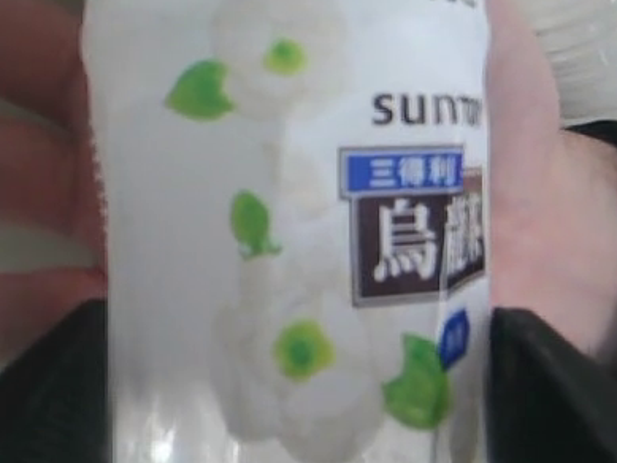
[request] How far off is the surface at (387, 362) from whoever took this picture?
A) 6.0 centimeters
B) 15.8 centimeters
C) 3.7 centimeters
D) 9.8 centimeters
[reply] D
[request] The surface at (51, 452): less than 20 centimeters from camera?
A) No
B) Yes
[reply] B
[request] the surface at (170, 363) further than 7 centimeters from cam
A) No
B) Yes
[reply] B
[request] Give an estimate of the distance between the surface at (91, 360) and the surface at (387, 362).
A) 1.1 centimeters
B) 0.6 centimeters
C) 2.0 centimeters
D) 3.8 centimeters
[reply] D
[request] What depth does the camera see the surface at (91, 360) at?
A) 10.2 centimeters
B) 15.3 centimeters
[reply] A
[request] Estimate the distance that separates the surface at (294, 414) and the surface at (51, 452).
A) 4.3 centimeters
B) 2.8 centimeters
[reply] B
